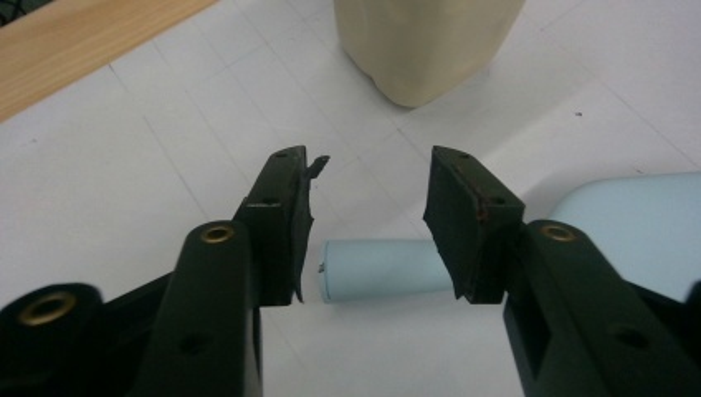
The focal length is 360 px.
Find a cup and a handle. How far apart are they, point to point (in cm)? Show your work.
Cup: at (425, 40), depth ≈ 15.7 cm
Handle: at (376, 270), depth ≈ 16.3 cm
Gap across the image ≈ 10.4 cm
Depth gap = 16.3 - 15.7 = 0.6 cm
Straight-line distance = √(gap across the image² + depth gap²) = √(10.4² + 0.6²) = 10.4 cm
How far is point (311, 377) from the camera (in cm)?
17.7
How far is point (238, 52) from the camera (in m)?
0.236
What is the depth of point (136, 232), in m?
0.201
